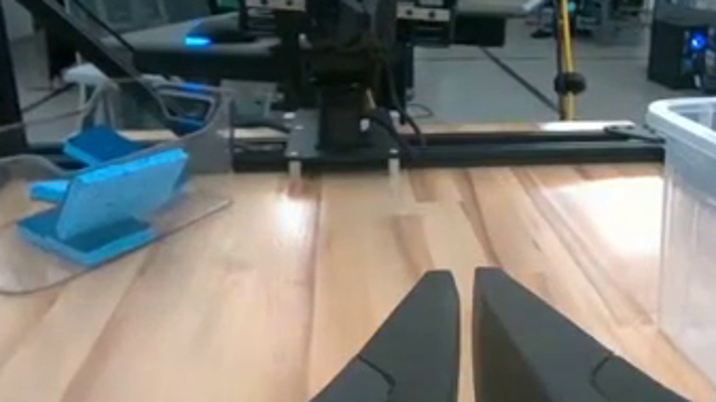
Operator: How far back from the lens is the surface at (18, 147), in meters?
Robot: approximately 0.741 metres
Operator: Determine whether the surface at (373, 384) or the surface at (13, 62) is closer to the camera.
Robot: the surface at (373, 384)
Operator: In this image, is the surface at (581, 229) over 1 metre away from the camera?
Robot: nope
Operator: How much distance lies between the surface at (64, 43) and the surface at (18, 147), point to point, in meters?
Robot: approximately 0.120 metres
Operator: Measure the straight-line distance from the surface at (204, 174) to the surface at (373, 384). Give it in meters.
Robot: approximately 0.600 metres
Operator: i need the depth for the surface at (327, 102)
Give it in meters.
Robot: approximately 0.749 metres
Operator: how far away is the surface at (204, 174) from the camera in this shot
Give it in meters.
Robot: approximately 0.648 metres
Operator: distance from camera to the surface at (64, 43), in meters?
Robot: approximately 0.737 metres
